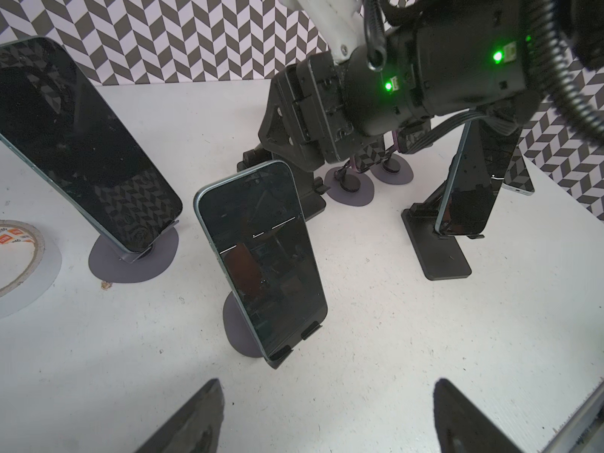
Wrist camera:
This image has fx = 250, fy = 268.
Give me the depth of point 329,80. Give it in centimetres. 18.0 cm
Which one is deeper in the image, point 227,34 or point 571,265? point 227,34
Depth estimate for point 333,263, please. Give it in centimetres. 32.2 cm
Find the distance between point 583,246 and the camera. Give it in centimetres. 39.8 cm
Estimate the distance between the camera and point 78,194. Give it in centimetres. 21.4 cm
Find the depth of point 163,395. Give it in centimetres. 22.0 cm
